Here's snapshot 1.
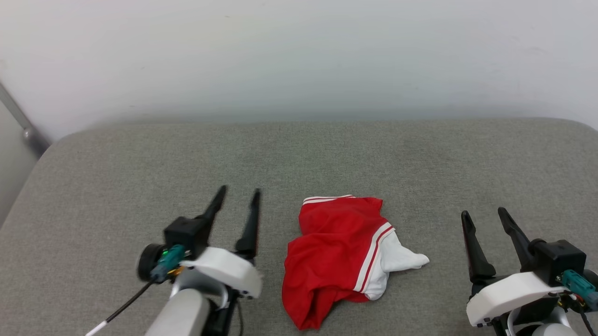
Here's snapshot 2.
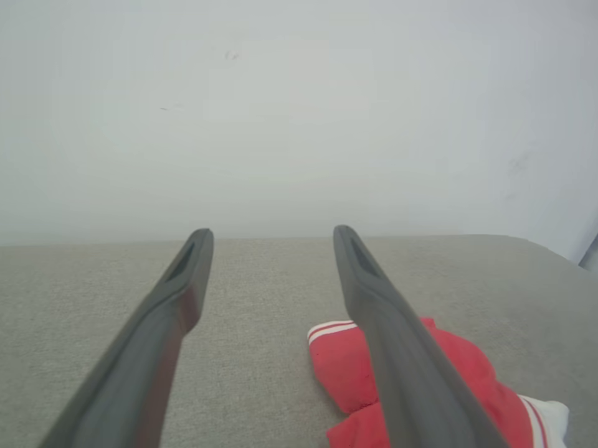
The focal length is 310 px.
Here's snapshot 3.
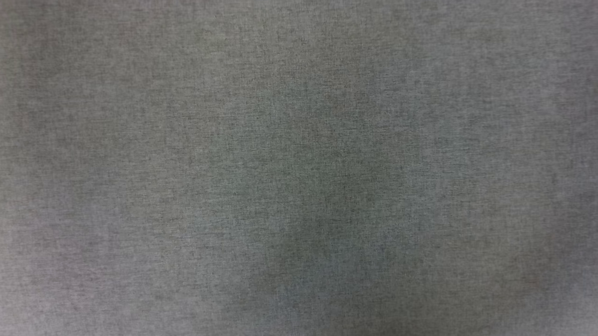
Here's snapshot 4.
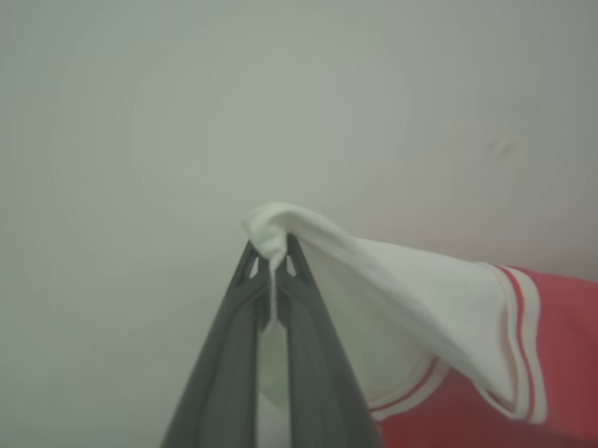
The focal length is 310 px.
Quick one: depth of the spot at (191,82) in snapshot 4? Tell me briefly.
Roughly 19.4 centimeters.
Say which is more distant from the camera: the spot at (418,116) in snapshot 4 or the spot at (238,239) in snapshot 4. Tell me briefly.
The farther one is the spot at (238,239) in snapshot 4.
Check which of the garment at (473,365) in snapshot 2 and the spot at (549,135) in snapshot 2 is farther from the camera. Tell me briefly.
That's the spot at (549,135) in snapshot 2.
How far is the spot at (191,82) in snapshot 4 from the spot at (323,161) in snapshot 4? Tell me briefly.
10.2 centimeters
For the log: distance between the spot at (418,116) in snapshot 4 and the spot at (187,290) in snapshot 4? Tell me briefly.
roughly 22.1 centimeters
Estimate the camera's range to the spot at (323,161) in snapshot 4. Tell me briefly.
Estimated at 21.5 centimeters.
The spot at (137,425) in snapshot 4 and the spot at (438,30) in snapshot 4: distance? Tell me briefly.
About 45.4 centimeters, straight-line.
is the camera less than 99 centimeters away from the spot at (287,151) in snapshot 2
Yes
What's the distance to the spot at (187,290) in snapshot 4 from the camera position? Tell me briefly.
Depth: 25.5 centimeters.
